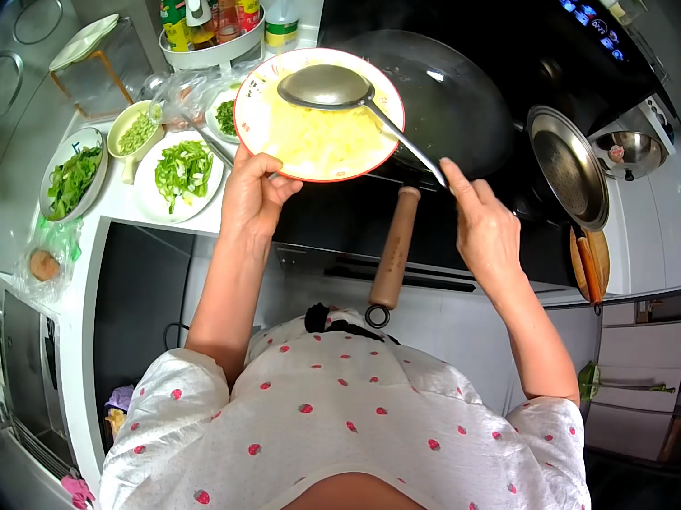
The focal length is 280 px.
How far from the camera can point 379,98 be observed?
322mm

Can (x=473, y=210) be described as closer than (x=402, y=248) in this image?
Yes

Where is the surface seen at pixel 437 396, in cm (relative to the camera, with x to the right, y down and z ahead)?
(8.4, 12.5, 21.1)

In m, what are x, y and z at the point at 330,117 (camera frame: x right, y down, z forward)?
(-0.012, -0.148, 0.274)

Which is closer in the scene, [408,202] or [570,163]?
[408,202]

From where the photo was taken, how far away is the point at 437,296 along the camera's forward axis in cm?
137.7

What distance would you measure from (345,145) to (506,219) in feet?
0.62

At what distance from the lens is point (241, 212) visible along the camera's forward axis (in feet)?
0.82

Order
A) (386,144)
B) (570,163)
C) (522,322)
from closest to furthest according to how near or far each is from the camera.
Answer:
1. (522,322)
2. (386,144)
3. (570,163)

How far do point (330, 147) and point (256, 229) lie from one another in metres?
0.12

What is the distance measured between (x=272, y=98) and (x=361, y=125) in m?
0.12

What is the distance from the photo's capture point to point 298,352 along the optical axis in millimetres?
251

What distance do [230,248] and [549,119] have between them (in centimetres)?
73.9

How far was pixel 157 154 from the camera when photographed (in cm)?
45.9

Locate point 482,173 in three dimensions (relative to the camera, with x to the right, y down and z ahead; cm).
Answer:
(24.3, -14.1, 42.0)

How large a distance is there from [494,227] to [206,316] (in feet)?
1.00

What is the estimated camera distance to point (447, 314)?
1349 mm

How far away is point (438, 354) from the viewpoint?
1.29 metres

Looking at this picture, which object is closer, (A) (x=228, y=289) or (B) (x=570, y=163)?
(A) (x=228, y=289)

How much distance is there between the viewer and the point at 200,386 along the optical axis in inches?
7.46

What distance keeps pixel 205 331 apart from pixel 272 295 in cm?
91.6

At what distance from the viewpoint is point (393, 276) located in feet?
0.98

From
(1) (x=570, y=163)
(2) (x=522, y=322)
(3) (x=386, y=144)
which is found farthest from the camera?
(1) (x=570, y=163)
